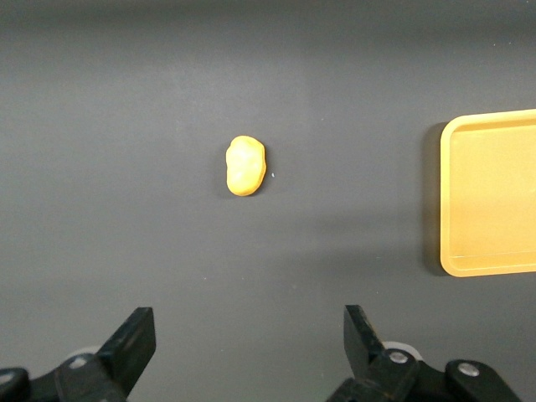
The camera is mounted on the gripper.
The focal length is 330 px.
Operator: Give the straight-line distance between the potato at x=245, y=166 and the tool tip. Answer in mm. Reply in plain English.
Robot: Distance from the claw tips to the potato at x=245, y=166 is estimated at 347 mm.
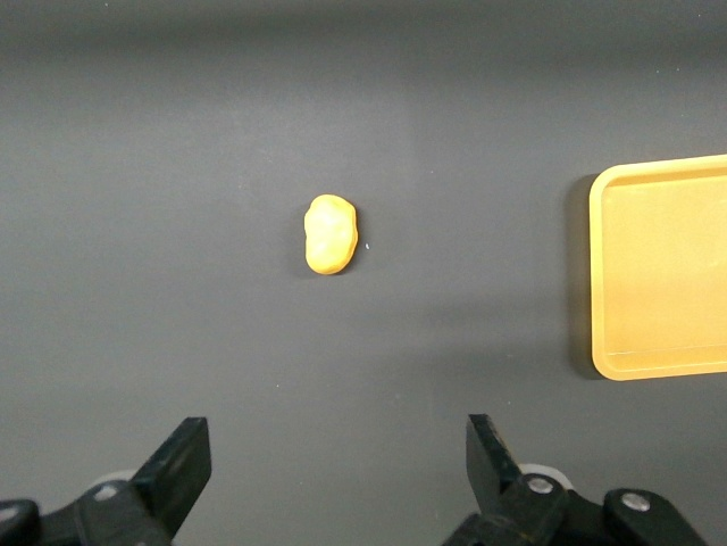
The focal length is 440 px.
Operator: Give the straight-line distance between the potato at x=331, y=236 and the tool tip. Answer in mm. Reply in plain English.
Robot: Distance from the claw tips to the potato at x=331, y=236 is estimated at 354 mm.
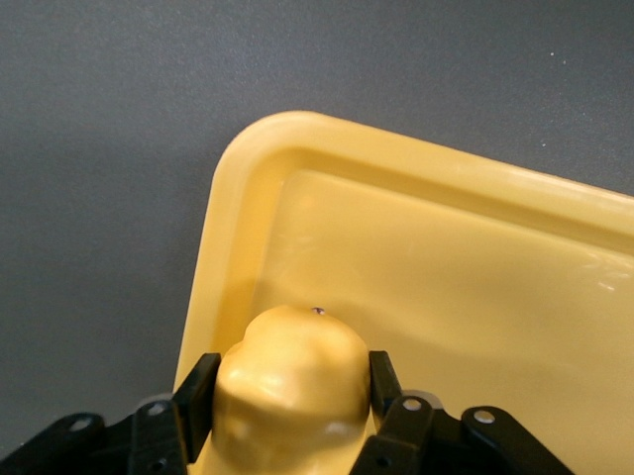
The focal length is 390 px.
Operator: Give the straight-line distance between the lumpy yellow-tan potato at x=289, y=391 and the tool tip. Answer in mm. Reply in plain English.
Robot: Distance from the claw tips to the lumpy yellow-tan potato at x=289, y=391 is estimated at 41 mm.
